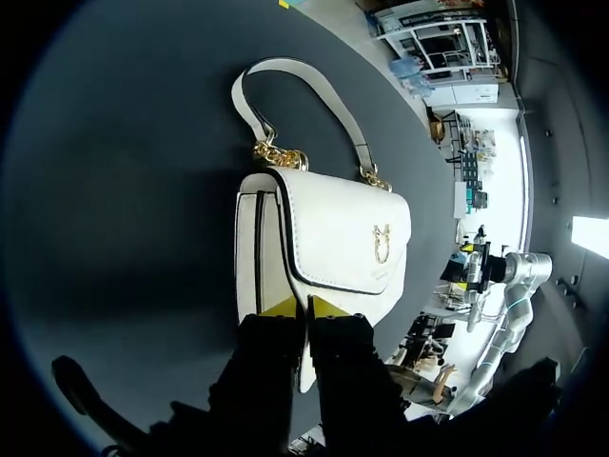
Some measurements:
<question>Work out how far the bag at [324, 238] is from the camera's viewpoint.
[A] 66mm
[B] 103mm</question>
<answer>[B] 103mm</answer>
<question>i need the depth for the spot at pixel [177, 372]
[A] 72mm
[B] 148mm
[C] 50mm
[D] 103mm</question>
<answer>[D] 103mm</answer>
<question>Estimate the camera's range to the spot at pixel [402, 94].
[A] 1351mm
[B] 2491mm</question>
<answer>[B] 2491mm</answer>
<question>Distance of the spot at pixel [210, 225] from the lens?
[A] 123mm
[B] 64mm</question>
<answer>[A] 123mm</answer>
